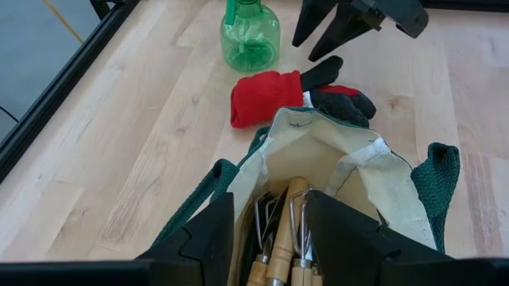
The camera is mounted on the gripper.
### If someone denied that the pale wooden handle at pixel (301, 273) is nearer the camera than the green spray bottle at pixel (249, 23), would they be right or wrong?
wrong

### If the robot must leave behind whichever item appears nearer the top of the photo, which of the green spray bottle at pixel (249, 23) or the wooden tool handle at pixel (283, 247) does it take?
the wooden tool handle

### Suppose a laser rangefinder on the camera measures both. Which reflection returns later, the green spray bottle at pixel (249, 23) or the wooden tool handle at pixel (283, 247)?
the green spray bottle

